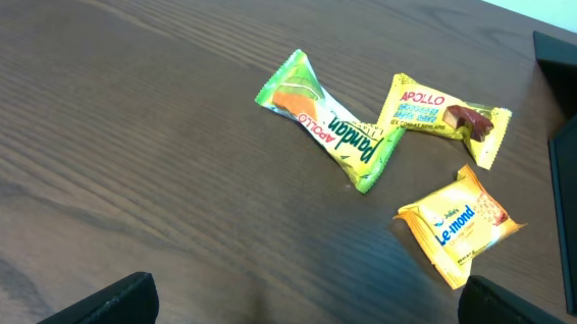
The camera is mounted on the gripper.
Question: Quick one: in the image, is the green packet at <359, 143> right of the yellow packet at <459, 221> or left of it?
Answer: left

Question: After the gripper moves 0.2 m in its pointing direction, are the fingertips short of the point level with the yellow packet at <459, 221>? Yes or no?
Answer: No.

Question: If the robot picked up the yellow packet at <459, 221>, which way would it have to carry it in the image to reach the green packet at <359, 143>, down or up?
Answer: up

